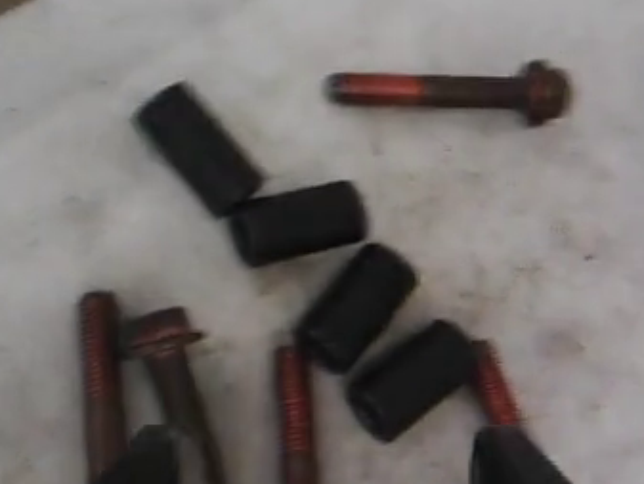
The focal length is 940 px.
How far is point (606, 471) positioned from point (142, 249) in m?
0.141

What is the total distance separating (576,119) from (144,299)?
146 millimetres

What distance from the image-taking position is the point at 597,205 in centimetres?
28.8

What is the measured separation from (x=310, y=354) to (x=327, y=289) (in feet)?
0.056

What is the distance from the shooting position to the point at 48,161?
24.0 centimetres

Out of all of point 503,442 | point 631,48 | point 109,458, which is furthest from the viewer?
point 631,48

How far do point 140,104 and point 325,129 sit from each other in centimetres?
5.2

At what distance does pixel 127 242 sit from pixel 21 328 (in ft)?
0.109

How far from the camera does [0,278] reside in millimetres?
229

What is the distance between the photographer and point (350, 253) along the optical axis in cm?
25.8

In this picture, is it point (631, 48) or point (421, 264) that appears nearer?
point (421, 264)

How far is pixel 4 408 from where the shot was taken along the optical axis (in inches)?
8.69

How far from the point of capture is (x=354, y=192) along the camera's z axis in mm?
247

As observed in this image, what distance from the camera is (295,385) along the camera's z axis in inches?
9.21

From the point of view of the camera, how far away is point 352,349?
0.234 metres

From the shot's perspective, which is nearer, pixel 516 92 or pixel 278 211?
pixel 278 211

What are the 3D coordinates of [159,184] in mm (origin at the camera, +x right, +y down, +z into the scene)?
(-43, -15, 247)

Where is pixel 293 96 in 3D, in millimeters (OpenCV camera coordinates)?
(-8, -41, 267)

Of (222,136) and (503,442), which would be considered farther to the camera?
(222,136)

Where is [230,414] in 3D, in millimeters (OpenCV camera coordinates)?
(-23, 43, 236)

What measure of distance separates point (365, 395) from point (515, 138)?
0.328 feet

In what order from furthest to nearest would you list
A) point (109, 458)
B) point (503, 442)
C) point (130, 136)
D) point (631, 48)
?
point (631, 48), point (130, 136), point (109, 458), point (503, 442)

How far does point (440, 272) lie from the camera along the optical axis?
0.266 m
